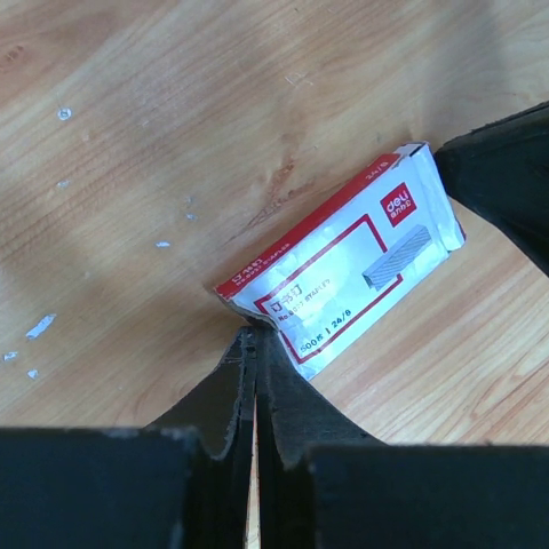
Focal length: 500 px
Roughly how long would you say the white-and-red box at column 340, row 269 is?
Approx. 0.07 m
